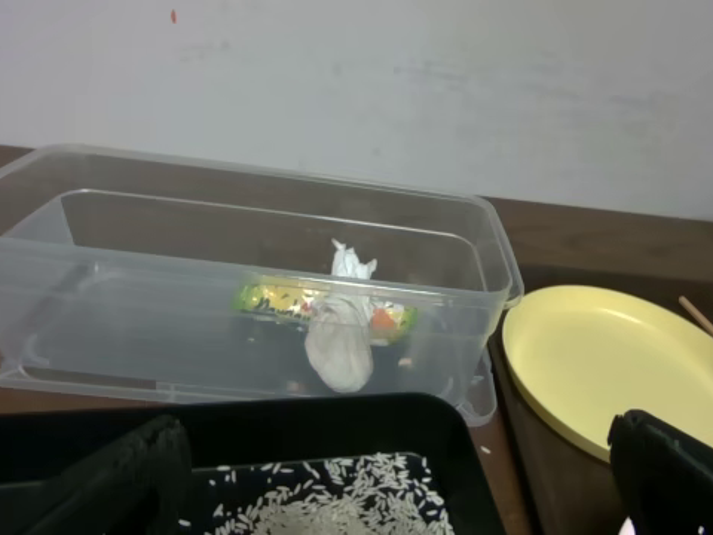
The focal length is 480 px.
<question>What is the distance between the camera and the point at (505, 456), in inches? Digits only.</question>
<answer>11.1</answer>
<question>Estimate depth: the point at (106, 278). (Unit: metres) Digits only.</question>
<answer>0.262</answer>
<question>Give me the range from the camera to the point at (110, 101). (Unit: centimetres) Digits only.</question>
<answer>57.9</answer>
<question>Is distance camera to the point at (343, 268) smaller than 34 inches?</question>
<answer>Yes.</answer>
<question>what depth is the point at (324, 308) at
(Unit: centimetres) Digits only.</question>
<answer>26.2</answer>
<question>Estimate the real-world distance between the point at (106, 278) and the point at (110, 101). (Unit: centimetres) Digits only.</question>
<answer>40.4</answer>
